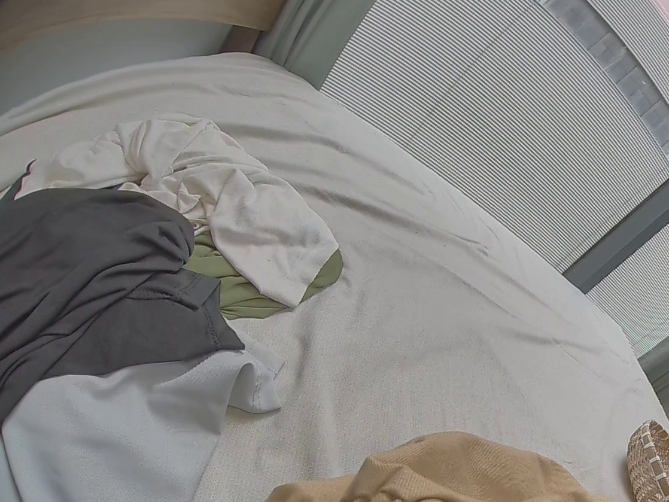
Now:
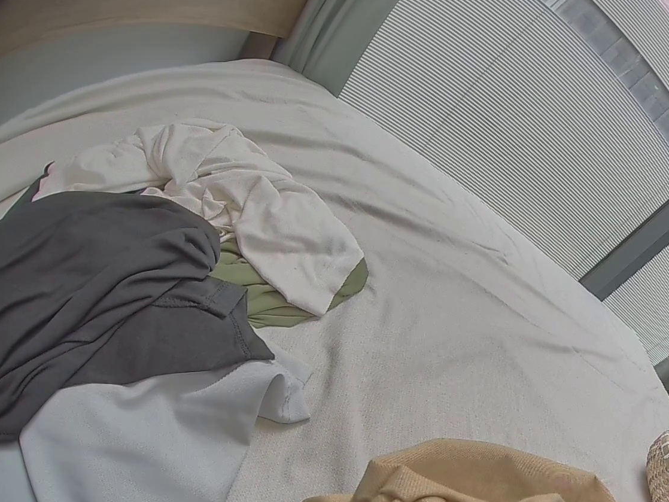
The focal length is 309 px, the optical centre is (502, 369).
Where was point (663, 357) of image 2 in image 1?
[648, 350]
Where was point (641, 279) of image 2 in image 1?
[624, 272]
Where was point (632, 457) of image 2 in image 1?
[613, 447]
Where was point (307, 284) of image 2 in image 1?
[280, 275]
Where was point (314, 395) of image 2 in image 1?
[285, 385]
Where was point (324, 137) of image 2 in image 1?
[303, 130]
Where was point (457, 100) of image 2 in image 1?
[439, 93]
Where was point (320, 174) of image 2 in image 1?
[297, 167]
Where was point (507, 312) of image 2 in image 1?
[486, 303]
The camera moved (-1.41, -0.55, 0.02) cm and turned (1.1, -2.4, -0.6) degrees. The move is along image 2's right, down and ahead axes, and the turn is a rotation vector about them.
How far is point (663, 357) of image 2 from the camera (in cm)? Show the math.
Same point in image 1: (648, 350)
Lens distortion: too large to triangulate
Depth ≈ 177.1 cm
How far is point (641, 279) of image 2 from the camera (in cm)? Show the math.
Same point in image 1: (624, 272)
Lens distortion: too large to triangulate
Depth ≈ 138.8 cm
